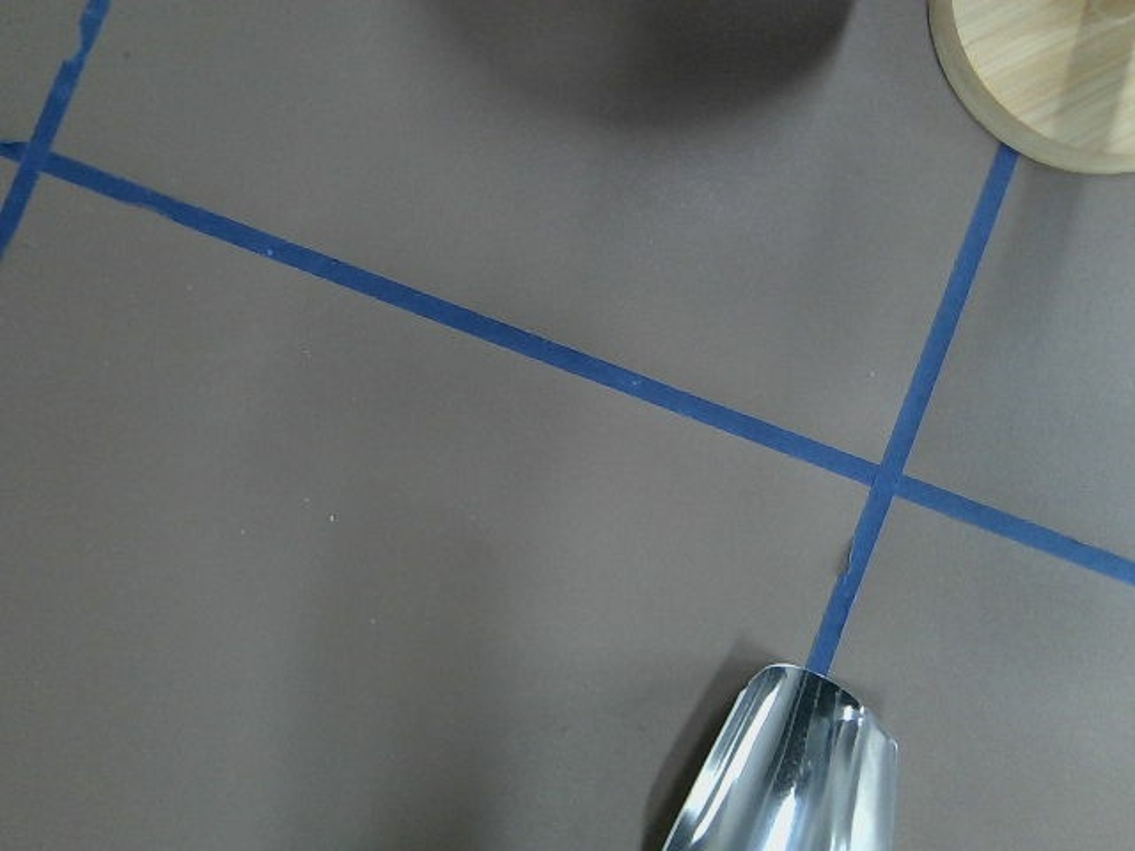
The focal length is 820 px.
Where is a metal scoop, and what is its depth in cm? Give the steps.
Position in the image: (798, 772)
Opposite edges: (708, 757), (896, 757)
Size in the image = 896 − 708 = 188 px
Physical size ≈ 7.9 cm
Distance from the camera = focal length × physical size ÷ size in the image = 820 × 7.9 ÷ 188 = 34.5 cm
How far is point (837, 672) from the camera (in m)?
0.354
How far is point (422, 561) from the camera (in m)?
0.353
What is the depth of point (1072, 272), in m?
0.362
